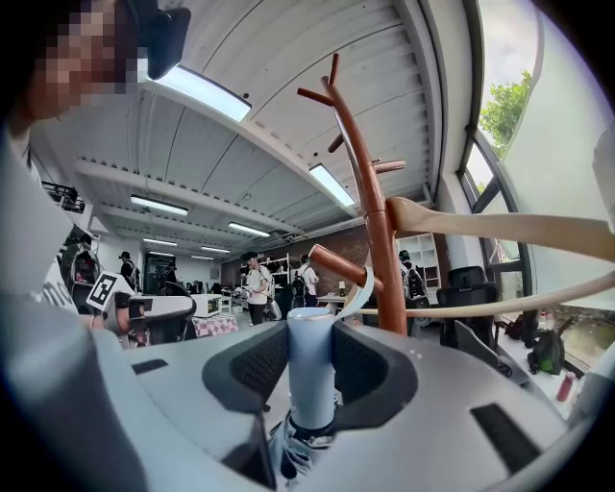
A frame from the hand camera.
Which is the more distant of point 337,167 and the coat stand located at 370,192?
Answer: point 337,167
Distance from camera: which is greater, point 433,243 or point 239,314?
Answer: point 239,314
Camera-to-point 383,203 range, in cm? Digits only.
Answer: 17
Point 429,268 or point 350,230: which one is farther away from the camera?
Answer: point 350,230
